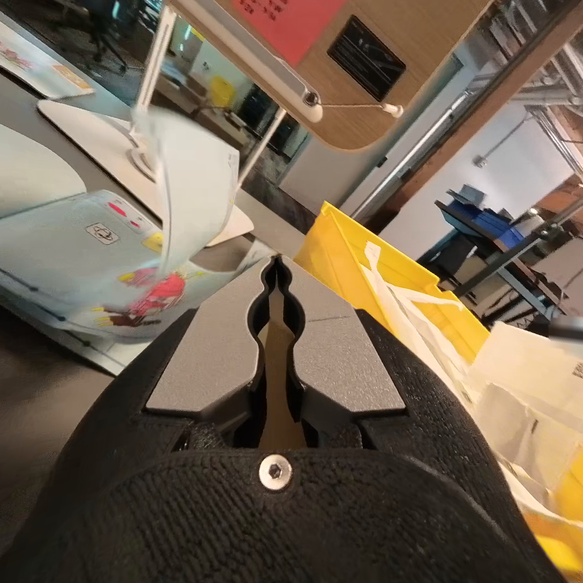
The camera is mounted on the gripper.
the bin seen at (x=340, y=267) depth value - 23.3 centimeters
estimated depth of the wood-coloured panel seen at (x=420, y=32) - 25.7 centimeters
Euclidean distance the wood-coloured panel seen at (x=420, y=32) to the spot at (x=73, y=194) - 33.9 centimeters
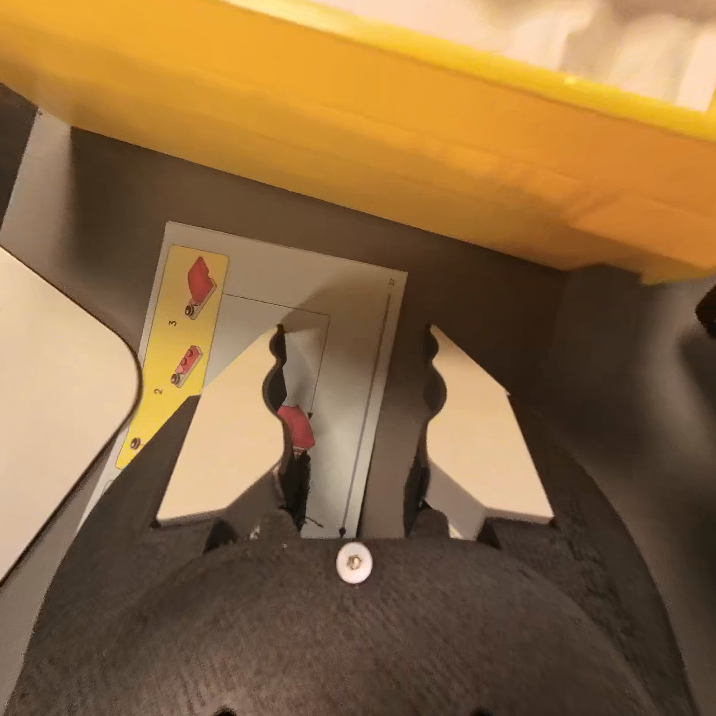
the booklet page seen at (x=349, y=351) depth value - 15.2 centimeters
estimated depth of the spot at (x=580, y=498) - 6.4 centimeters
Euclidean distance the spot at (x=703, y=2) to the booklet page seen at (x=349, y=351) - 16.2 centimeters
